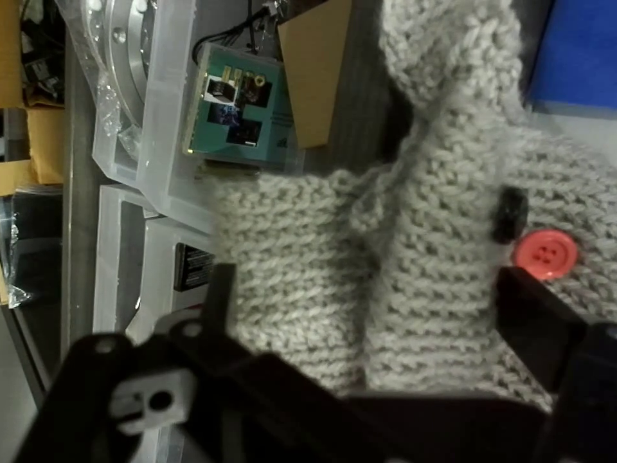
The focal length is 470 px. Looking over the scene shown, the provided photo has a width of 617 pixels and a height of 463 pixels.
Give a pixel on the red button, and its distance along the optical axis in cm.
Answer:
[545, 255], 15.8 cm

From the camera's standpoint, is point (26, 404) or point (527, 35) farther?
point (26, 404)

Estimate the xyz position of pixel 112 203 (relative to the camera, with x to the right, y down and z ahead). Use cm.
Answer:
(-19.2, -2.7, 45.1)

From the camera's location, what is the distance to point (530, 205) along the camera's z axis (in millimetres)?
154

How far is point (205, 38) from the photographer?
37.0cm

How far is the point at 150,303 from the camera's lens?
15.47 inches

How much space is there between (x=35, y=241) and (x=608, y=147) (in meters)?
0.745

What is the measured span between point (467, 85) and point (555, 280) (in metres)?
0.072

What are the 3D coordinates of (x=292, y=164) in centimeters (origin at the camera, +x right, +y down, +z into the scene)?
(-1.5, -5.9, 41.1)

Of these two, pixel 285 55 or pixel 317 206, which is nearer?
pixel 317 206

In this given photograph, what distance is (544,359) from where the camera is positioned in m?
0.136

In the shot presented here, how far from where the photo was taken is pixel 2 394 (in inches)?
59.24

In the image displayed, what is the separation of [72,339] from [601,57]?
539 mm

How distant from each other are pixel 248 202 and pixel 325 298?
42mm

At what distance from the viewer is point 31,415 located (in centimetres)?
159.2

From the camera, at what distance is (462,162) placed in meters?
0.129

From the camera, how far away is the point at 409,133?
0.159 meters

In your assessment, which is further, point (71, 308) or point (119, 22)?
point (71, 308)
